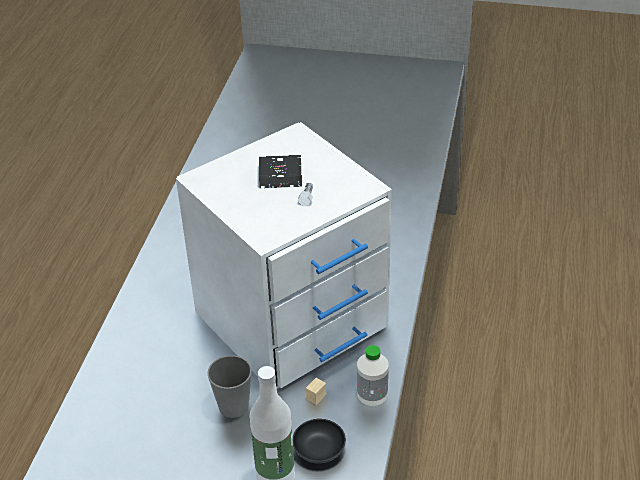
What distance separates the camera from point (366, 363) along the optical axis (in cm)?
207.8

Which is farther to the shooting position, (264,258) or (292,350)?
(292,350)

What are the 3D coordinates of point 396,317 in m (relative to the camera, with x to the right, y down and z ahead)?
(0.174, 0.176, 2.330)

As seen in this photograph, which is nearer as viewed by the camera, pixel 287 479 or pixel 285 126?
pixel 287 479

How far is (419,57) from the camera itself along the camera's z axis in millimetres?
3182

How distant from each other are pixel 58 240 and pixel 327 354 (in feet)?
5.41

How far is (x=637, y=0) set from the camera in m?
4.54

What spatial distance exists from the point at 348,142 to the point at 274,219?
898 millimetres

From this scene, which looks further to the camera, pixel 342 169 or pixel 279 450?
pixel 342 169

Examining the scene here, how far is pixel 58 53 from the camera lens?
14.617ft

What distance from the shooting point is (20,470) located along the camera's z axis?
2.78m

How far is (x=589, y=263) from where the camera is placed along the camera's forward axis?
335.1cm

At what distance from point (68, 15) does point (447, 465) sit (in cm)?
295.7

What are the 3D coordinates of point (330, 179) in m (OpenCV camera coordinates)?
(0.021, -0.123, 2.092)

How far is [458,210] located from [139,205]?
112.5cm

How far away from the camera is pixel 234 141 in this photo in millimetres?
2869

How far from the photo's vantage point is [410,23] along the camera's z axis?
3112 mm

